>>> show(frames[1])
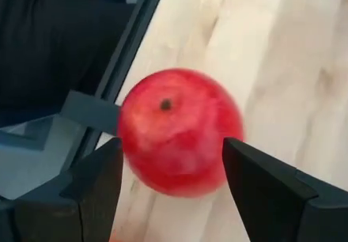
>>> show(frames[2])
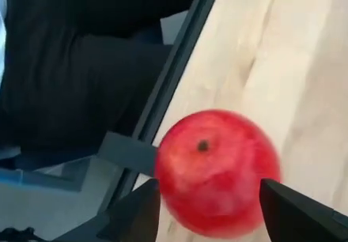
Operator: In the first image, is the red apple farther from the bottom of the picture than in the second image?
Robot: Yes.
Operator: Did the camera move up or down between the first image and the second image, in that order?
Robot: Up.
